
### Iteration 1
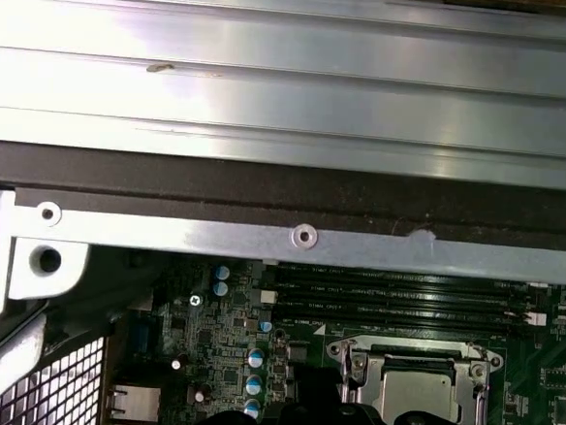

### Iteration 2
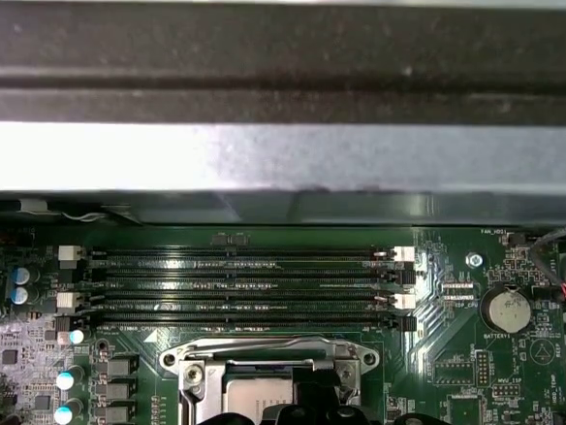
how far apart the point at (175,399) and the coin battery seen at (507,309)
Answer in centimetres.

16.1cm

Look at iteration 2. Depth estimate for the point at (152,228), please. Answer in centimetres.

18.4cm

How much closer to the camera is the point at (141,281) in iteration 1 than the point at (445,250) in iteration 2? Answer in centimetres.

3.1cm

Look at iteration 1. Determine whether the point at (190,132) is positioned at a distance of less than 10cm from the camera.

no

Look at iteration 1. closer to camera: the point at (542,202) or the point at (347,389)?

the point at (542,202)

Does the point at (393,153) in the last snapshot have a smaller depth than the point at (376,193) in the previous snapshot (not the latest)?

yes

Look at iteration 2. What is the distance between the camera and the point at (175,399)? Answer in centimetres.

17.5cm

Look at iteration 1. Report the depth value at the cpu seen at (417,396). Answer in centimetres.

20.8cm

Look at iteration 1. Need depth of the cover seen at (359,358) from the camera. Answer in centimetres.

21.1cm

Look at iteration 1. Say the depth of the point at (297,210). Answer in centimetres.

7.4cm

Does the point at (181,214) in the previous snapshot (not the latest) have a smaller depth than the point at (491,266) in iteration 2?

yes

